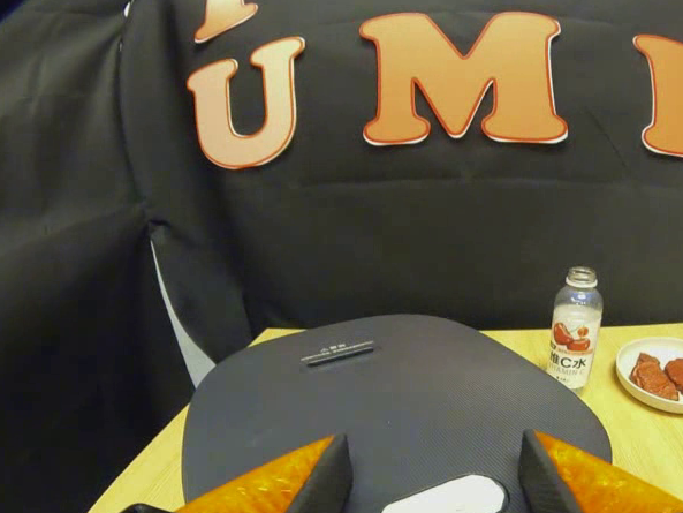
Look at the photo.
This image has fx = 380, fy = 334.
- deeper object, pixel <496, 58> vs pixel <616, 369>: pixel <496, 58>
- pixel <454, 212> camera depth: 0.640 m
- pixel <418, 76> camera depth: 0.579 m
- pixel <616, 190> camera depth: 0.520 m
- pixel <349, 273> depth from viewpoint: 0.767 m
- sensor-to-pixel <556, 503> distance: 0.073 m
